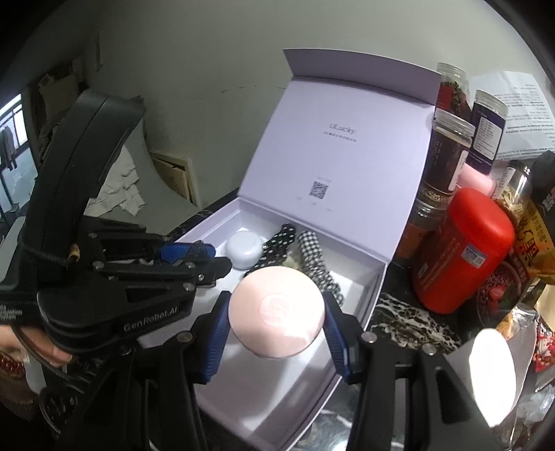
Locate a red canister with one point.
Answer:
[465, 253]

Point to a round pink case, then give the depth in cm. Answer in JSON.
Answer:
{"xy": [278, 312], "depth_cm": 9.9}

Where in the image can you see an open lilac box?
[378,278]

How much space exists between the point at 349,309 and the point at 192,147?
2.540ft

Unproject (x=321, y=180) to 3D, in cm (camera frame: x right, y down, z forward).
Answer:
(5.6, -7.3, 24.8)

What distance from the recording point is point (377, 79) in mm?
202

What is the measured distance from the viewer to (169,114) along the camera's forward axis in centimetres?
68.8

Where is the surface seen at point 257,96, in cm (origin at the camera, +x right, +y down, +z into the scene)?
(-4.4, -36.3, 45.1)

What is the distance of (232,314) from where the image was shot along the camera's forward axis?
100 millimetres

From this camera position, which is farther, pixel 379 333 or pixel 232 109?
pixel 232 109

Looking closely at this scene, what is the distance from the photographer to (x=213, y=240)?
0.952 feet

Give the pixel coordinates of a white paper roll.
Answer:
(493, 375)

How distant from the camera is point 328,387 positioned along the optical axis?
14.1cm

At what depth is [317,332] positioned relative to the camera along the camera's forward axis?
0.095 meters

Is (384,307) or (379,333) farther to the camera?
(384,307)

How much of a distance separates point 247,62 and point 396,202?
0.494 metres

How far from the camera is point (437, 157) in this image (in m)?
0.190

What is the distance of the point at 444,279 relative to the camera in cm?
19.1

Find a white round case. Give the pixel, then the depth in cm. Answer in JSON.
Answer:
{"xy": [244, 249], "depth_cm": 25.7}

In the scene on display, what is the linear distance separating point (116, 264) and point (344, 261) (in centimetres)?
23.4

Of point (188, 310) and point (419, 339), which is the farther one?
point (419, 339)

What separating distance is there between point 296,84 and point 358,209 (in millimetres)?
220
